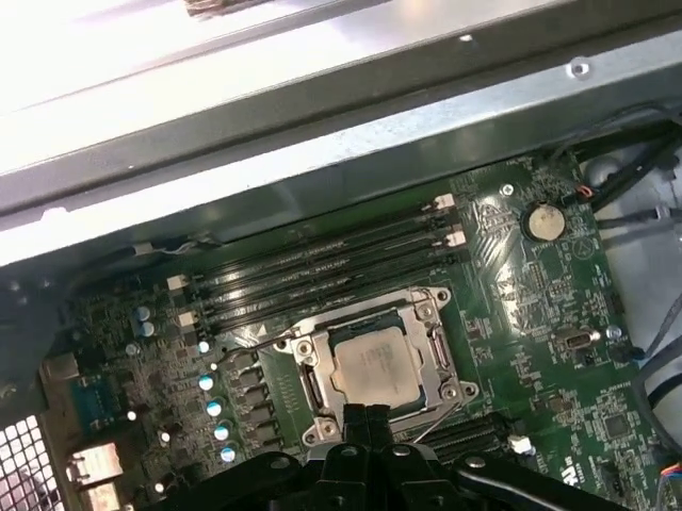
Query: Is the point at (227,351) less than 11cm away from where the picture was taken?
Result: no
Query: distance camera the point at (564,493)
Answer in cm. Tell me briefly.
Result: From where the picture was taken, the point at (564,493) is about 9.4cm away.
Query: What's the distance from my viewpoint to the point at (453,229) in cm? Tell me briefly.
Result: From where the picture was taken, the point at (453,229) is about 23.5cm away.
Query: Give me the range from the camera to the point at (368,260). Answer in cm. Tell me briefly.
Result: The depth of the point at (368,260) is 23.5cm.
